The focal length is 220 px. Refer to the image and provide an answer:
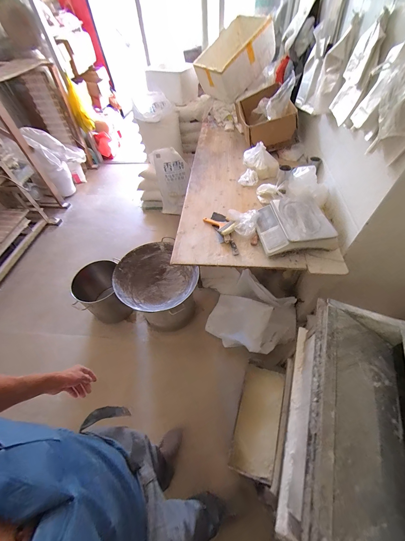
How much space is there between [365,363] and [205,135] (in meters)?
2.075

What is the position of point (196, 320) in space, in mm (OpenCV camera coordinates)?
(-44, 390, 1707)

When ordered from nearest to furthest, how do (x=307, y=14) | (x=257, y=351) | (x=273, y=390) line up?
(x=273, y=390) < (x=257, y=351) < (x=307, y=14)

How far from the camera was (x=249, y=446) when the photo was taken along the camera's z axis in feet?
3.697

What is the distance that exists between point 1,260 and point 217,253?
221.5cm

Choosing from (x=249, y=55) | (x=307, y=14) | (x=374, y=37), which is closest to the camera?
(x=374, y=37)

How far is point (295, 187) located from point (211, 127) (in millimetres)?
1362

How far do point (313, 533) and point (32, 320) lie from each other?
2034 millimetres

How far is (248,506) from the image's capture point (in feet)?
3.475

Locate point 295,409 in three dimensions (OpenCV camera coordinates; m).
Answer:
(0.344, 0.513, 0.801)

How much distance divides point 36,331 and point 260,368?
5.482 ft

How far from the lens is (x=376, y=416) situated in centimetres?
62.1

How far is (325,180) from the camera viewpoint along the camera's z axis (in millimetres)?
1182

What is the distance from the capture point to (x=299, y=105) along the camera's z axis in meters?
1.568

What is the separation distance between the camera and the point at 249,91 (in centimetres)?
217.5

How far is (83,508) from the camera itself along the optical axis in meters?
0.230

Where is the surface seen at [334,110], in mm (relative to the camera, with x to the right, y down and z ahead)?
(664, -804, 1095)

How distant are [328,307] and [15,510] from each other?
31.71 inches

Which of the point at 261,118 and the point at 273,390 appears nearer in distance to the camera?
the point at 273,390

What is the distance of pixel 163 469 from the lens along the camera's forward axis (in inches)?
43.59

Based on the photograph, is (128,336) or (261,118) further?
(261,118)

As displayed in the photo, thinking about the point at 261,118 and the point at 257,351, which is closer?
the point at 257,351

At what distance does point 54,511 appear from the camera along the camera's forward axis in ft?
0.666
